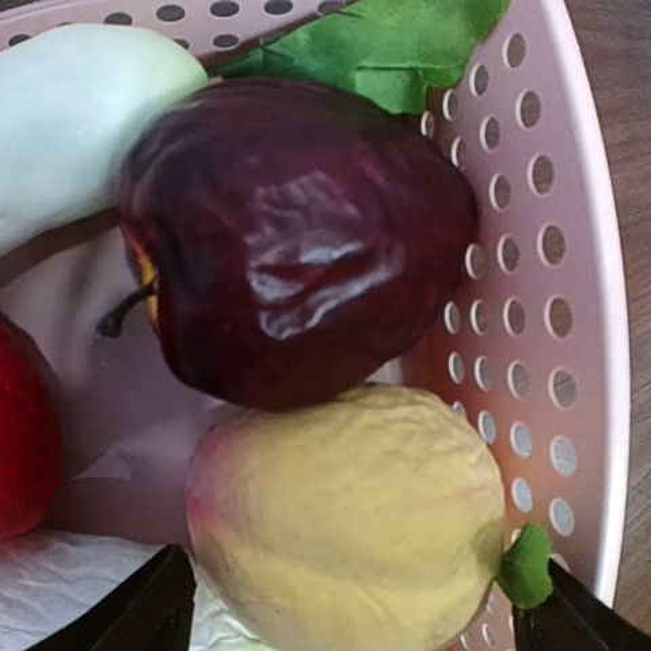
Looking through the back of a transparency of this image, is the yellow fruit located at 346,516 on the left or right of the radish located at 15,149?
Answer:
left
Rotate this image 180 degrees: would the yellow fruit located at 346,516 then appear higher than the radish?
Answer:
yes
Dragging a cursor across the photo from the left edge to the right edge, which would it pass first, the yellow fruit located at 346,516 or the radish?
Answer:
the radish
